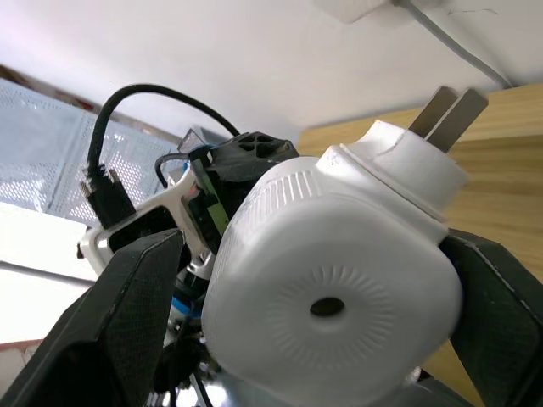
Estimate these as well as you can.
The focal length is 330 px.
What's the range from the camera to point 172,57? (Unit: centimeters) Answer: The depth is 62.4 cm.
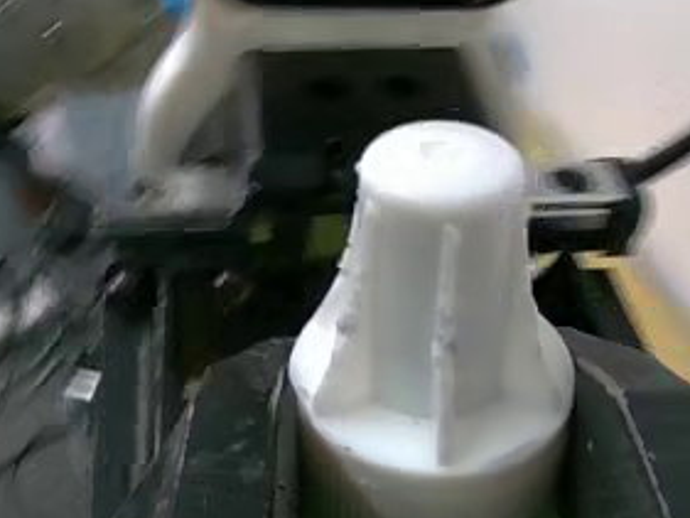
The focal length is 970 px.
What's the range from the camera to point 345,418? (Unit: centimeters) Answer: The depth is 8.1 cm.
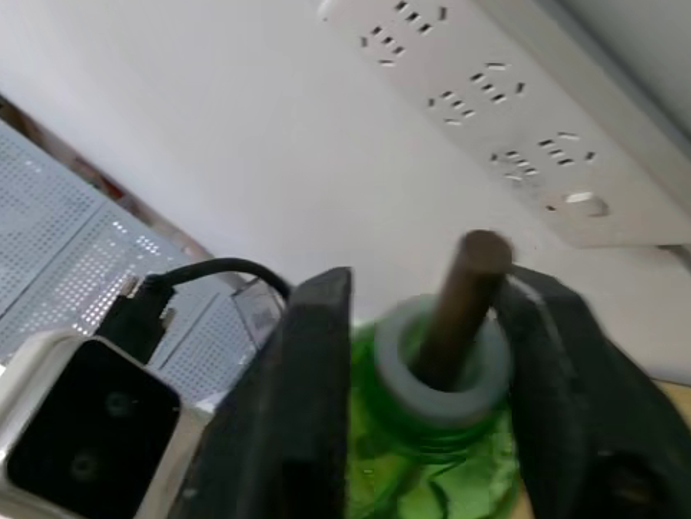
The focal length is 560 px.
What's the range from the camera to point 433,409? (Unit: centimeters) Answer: The depth is 8.5 cm.
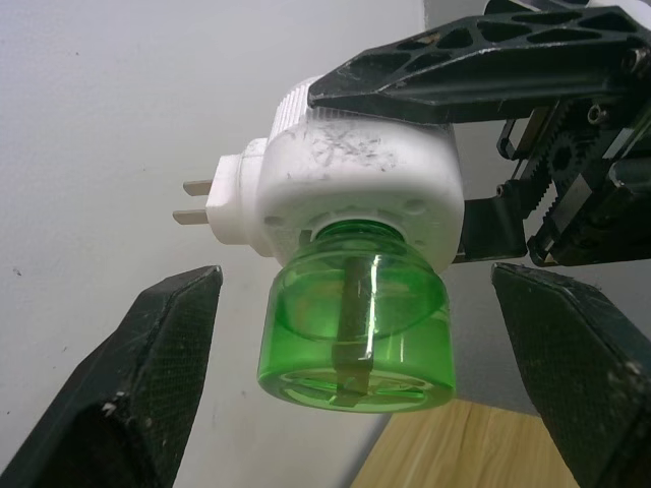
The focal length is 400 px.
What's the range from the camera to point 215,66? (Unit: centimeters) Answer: The depth is 25.8 cm.
